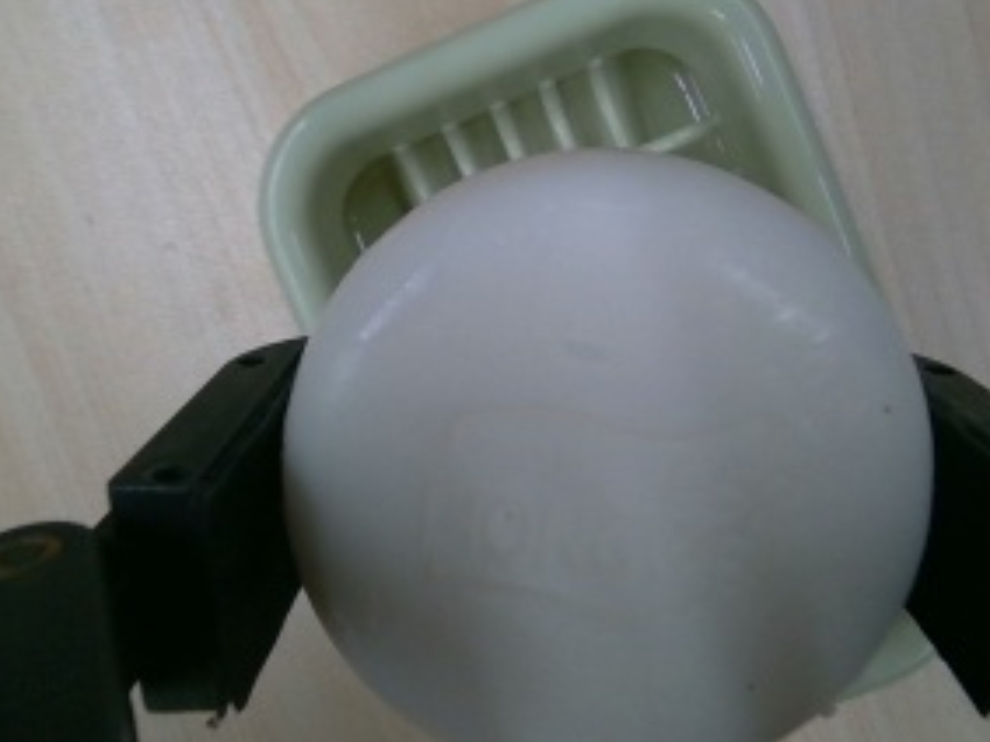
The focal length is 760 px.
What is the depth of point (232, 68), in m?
0.15
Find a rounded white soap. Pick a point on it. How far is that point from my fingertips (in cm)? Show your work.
Where the fingertips would meet: pixel (566, 372), depth ≈ 11.2 cm
Rounded white soap: pixel (606, 425), depth ≈ 6.7 cm
Forward = object depth - fingertip depth = 6.7 - 11.2 = -4.5 cm
Right of the fingertips ≈ 0.0 cm
Down from the fingertips ≈ 0.2 cm
Distance = √(forward² + right² + down²) = √((-4.5)² + 0.0² + 0.2²) = 4.5 cm
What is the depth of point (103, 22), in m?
0.15
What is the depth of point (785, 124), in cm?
11.2
